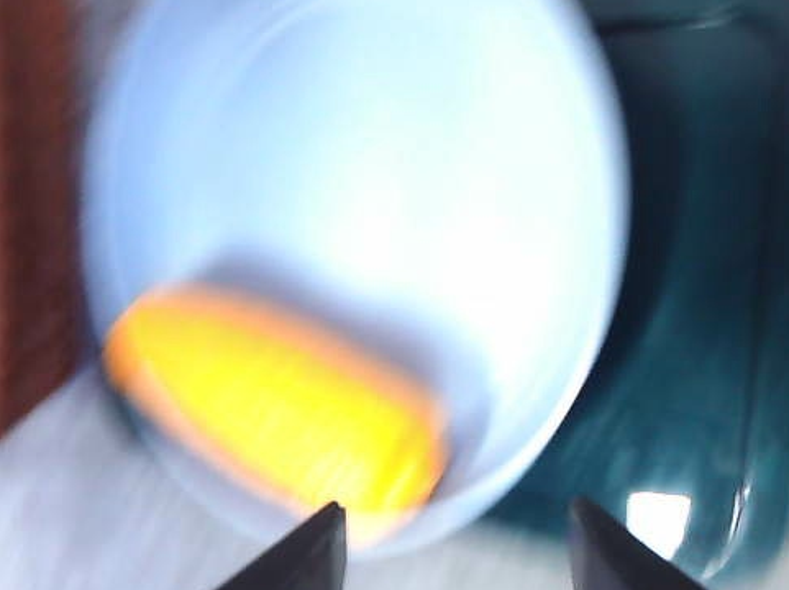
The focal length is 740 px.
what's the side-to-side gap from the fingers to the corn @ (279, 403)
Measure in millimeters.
53 left
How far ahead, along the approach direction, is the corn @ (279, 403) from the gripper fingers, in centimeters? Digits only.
9.5
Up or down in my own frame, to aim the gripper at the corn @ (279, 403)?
down
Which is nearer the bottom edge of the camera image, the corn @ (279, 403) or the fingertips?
the fingertips
